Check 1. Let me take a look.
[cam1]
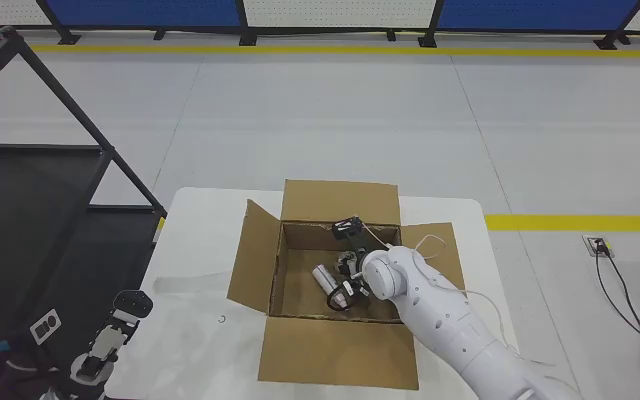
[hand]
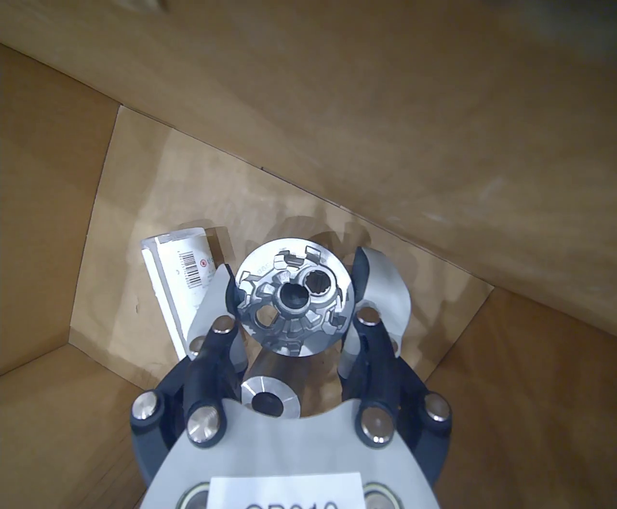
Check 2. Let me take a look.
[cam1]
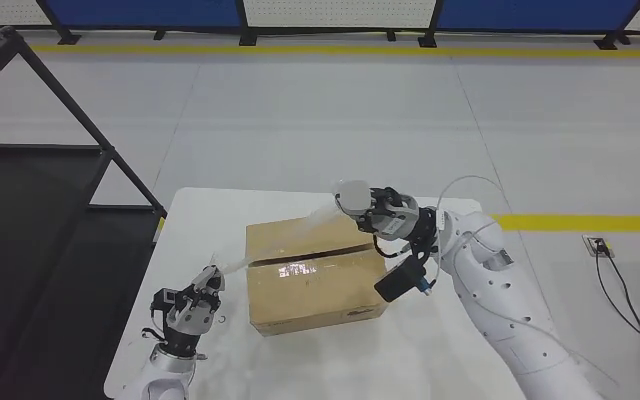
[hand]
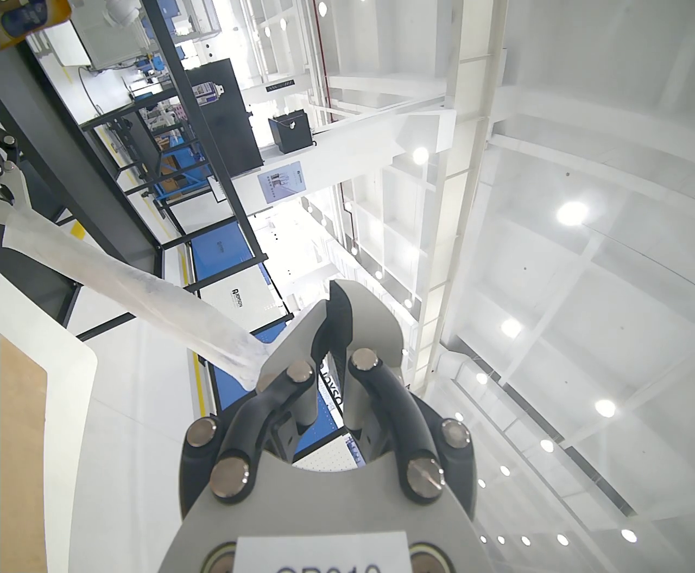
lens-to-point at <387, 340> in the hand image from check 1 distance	3 in
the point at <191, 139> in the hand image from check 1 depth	6 in
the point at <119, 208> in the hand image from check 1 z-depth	7 in
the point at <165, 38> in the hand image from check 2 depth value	18 in
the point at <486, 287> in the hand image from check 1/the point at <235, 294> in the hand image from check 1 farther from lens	the point at <486, 287> in the hand image from check 1
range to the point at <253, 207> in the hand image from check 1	6 in
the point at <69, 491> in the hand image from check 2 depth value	16 in
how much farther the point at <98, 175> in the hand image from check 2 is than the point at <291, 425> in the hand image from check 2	26 in
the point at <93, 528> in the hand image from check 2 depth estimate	39 in
